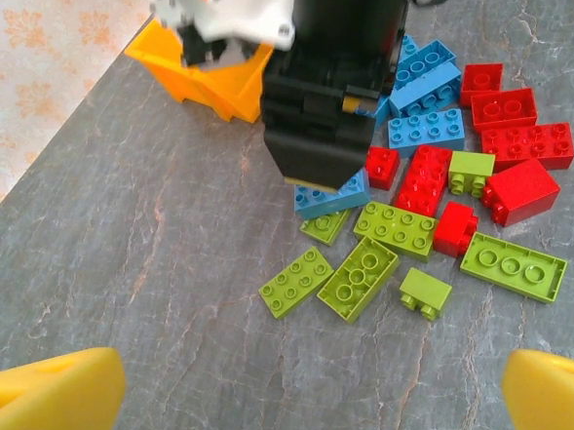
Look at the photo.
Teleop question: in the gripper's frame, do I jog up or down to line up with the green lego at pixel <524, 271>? down
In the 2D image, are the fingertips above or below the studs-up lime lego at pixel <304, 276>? Below
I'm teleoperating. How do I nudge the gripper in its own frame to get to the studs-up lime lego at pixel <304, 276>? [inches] left by 0.3, down by 4.3 and forward by 8.0
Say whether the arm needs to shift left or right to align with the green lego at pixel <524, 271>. right
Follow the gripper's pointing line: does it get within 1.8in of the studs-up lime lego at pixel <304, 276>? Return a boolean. False
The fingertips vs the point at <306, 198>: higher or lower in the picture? Lower
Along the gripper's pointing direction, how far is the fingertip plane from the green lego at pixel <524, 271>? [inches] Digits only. 6.5
